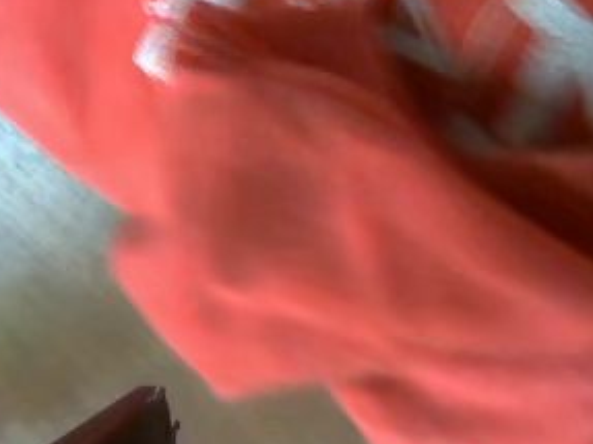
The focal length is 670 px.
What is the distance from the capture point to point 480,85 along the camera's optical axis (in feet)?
0.482

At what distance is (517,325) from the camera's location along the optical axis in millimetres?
137

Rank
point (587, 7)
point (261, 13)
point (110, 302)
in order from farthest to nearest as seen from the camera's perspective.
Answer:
point (110, 302)
point (261, 13)
point (587, 7)

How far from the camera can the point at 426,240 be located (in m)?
0.141

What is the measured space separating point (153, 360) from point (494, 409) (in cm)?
11.8

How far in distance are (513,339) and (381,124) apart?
0.176ft

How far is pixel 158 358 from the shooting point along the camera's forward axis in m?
0.225

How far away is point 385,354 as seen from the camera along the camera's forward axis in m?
0.151

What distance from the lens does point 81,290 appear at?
0.766 ft

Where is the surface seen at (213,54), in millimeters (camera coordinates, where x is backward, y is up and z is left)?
(-160, 40, 19)

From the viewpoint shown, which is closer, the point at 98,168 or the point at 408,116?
the point at 408,116

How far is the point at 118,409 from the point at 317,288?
67 mm

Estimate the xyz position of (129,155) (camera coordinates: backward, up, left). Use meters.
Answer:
(-0.186, 0.018, 0.044)

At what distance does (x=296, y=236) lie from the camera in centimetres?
15.1

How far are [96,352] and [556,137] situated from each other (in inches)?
6.59

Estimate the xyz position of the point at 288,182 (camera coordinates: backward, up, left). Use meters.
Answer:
(-0.151, 0.009, 0.001)

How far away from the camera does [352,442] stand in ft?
0.651

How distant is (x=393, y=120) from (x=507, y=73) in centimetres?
2.8

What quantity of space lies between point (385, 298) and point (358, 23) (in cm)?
6.2

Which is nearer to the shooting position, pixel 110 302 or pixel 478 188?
pixel 478 188

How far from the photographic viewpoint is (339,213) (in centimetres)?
14.7

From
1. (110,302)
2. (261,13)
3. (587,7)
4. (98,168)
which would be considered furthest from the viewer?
(110,302)

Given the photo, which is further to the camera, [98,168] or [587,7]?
[98,168]
